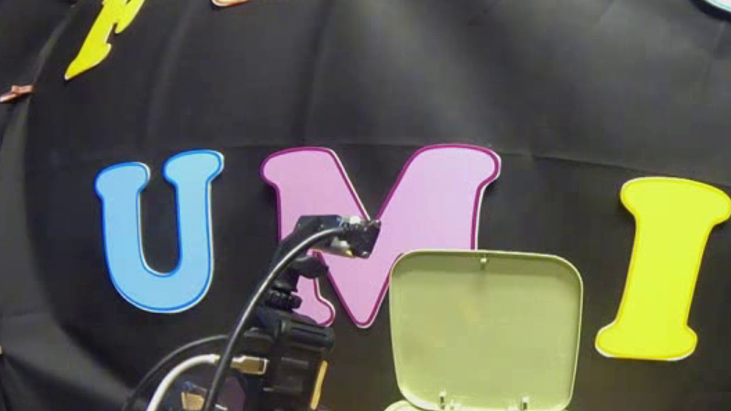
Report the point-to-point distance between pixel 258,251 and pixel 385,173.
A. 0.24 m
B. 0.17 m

A.

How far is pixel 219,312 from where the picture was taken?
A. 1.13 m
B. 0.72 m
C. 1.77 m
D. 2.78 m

B.

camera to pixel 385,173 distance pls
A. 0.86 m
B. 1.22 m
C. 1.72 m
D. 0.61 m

D.

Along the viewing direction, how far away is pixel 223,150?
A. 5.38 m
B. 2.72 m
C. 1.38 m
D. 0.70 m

D.

